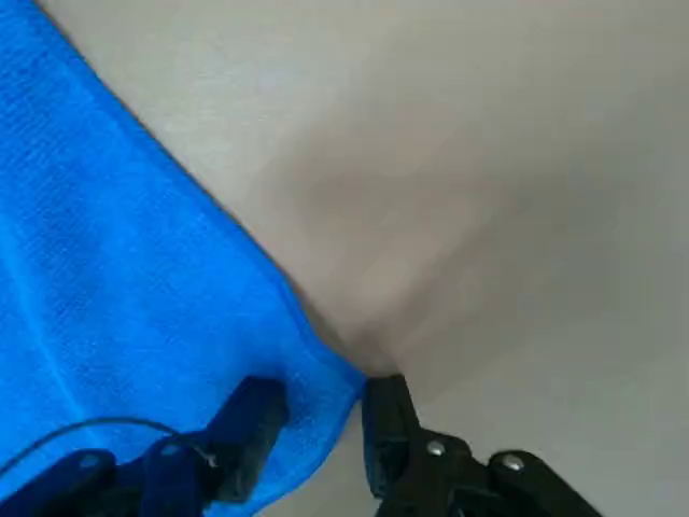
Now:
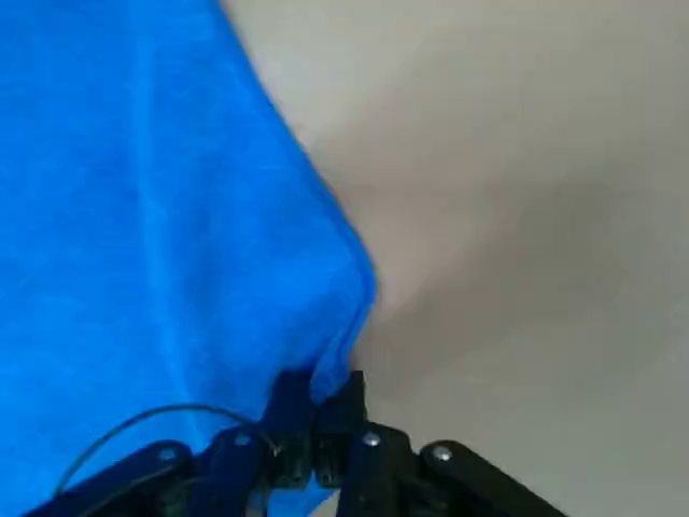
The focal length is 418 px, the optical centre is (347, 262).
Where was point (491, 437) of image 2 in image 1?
hidden
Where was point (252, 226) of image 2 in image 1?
[107, 240]
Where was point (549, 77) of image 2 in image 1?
[381, 49]
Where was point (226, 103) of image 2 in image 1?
[56, 115]
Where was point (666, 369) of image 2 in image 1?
[564, 342]
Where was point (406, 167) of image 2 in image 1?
[252, 160]
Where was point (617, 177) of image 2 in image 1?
[473, 145]
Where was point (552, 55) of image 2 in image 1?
[380, 26]
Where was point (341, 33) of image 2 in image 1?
[159, 28]
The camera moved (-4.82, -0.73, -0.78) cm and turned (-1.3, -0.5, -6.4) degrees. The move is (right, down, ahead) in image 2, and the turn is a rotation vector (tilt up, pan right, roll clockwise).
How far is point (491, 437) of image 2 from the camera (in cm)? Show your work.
Same point in image 1: hidden, so can't triangulate
Estimated depth ≈ 18.1 cm
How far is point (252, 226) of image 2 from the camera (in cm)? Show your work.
Same point in image 1: (107, 240)
Lens distortion: small
Without the rotation = (107, 240) rotated by (1.3, 0.5, 6.4) degrees = (116, 204)
Disparity in x = 116 - 252 = -136 px
Pixels from centre = 116 - 347 = -231 px
Depth = (focal length · move right - pixels from centre · move ahead) / disparity = (418 · (-4.82) - (-231) · (-0.78)) / (-136) = (-2014.76 - 180.18) / (-136) = -2194.94 / (-136) = 16.1 cm
